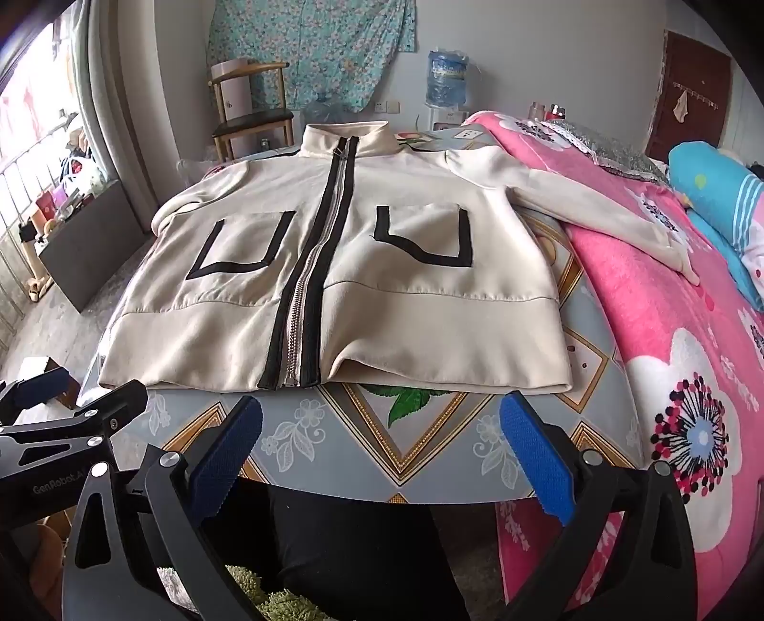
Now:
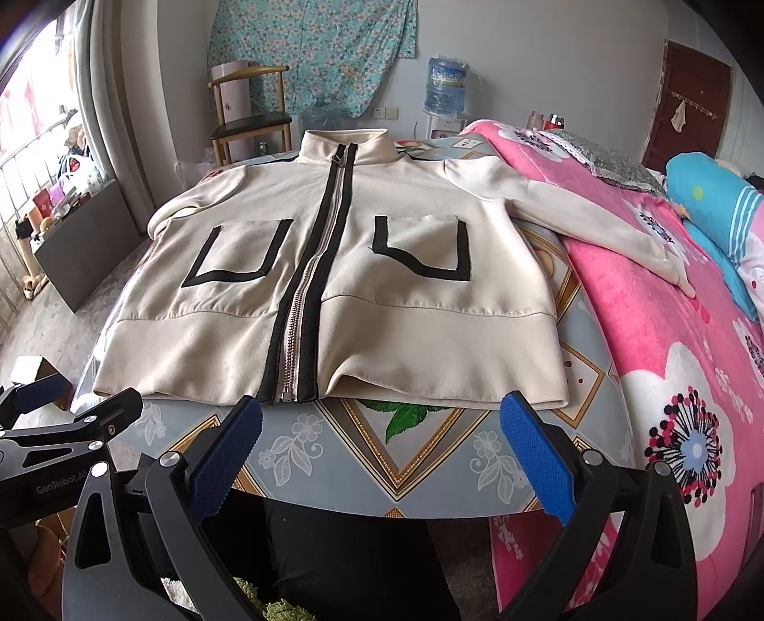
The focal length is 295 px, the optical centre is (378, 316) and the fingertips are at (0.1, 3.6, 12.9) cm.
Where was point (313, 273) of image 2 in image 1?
[316, 262]
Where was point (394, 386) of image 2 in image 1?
[396, 370]
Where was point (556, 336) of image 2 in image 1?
[558, 320]
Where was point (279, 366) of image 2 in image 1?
[282, 352]
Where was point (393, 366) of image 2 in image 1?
[395, 351]
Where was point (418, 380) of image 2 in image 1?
[420, 365]
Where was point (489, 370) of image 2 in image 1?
[492, 354]
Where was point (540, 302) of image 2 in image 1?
[542, 287]
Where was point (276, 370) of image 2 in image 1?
[278, 357]
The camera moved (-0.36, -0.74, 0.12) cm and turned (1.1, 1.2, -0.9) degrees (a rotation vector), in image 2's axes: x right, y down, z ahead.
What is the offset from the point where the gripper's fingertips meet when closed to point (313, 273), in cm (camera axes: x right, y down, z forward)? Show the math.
Same point in image 1: (316, 262)
Lens distortion: small
Corrected for the turn = (316, 262) rotated by (-1.1, -1.2, 0.9) degrees = (311, 267)
Shift in y = 267 - 273 = -6 px, too small to triangulate
Depth by eye ≈ 28.4 cm
Right of the camera = (x - centre x) * depth / focal length = (313 - 378) * 28.4 / 295 = -6.3 cm
Down from the camera = (y - centre y) * depth / focal length = (273 - 316) * 28.4 / 295 = -4.1 cm
From the fingertips = (right, down, depth) - fingertips = (-6.3, -4.1, 28.4) - (0.1, 3.6, 12.9) = (-6.4, -7.7, 15.5) cm
If I closed now, would that point be between the fingertips? no
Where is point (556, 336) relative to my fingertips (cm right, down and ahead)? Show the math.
Same point in image 1: (558, 320)
Lens distortion: too large to triangulate
Depth by eye ≈ 23.4 cm
Right of the camera ≈ 16.3 cm
Down from the camera ≈ 1.8 cm
From the fingertips = (right, down, depth) - fingertips = (16.3, 1.8, 23.4) - (0.1, 3.6, 12.9) = (16.2, -1.8, 10.5) cm
If I closed now, would that point be between the fingertips? no
